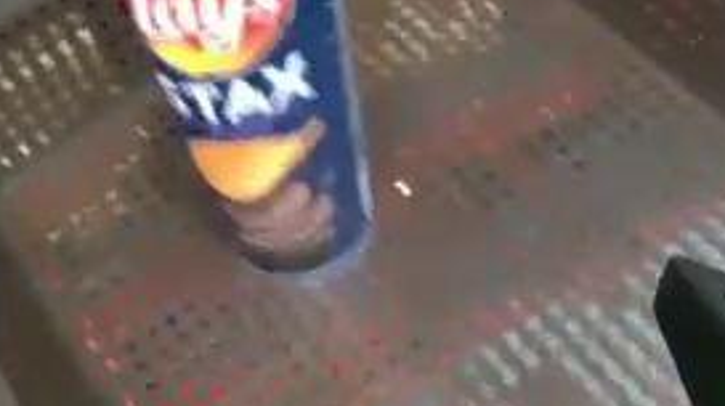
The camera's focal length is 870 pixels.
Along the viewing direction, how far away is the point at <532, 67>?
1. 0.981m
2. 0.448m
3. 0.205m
2

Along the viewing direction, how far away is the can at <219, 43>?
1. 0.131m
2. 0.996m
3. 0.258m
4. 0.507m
3

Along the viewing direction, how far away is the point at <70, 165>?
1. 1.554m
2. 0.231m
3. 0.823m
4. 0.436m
4

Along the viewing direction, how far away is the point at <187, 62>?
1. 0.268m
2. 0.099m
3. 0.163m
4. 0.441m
1

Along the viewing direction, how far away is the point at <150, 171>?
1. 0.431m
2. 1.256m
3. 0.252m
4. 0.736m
1

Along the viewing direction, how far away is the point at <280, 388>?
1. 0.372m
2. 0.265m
1

